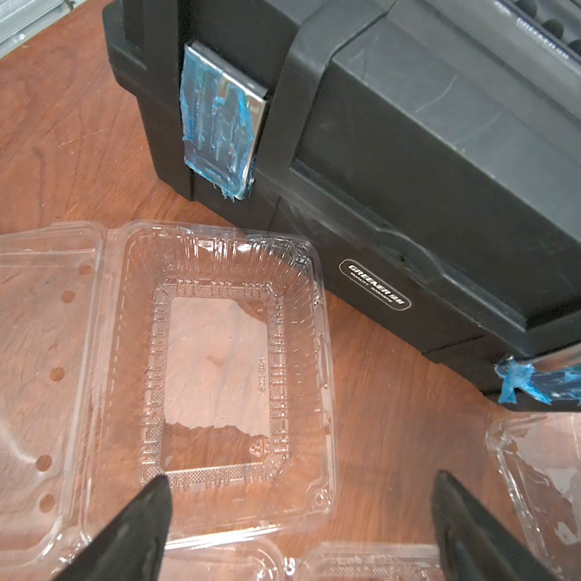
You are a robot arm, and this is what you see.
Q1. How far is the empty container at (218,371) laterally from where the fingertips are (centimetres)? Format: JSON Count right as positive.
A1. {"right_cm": -6.5}

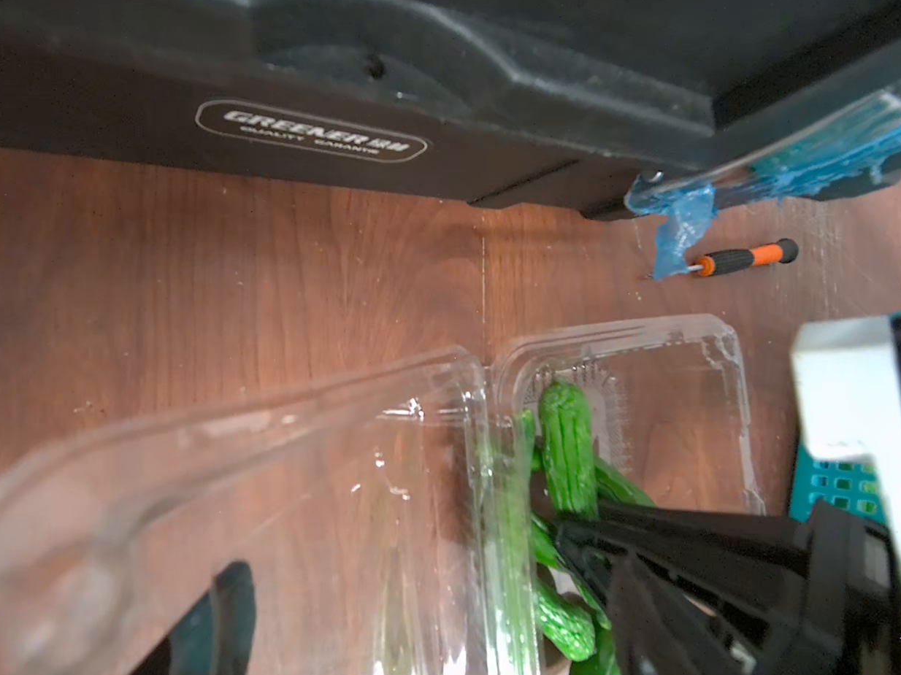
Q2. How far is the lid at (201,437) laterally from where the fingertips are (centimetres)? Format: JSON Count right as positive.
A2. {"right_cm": -7.7}

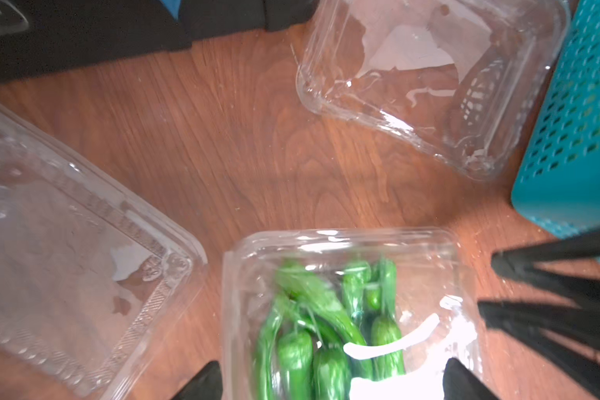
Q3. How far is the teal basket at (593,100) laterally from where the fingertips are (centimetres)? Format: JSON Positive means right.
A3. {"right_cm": 17.5}

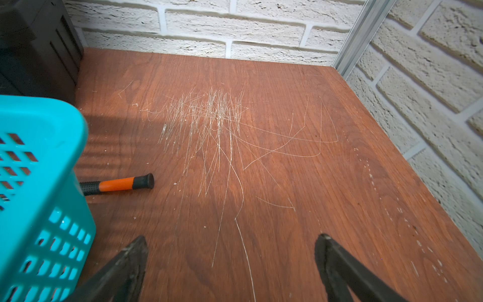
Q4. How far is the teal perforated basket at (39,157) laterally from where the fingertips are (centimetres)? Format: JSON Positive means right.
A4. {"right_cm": -10.8}

